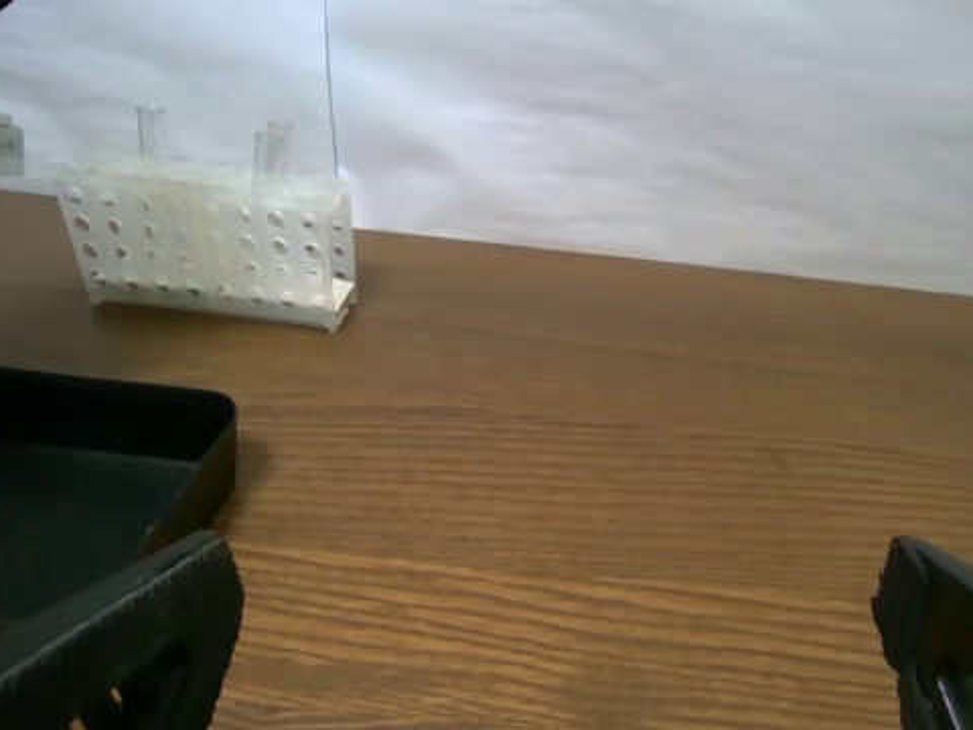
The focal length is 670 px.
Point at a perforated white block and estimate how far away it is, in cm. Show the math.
Pixel: (201, 242)
Endpoints: (68, 226), (352, 256)
Size in pixels = √((352 - 68)² + (256 - 226)²) = 286 px
Real size ≈ 18.8 cm
Depth = focal length · real size / size in pixels = 670 · 18.8 / 286 = 44.0 cm
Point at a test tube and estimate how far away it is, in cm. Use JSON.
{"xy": [146, 112], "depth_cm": 56.5}
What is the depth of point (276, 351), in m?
0.448
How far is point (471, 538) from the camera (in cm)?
32.8
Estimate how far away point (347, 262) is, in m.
0.473
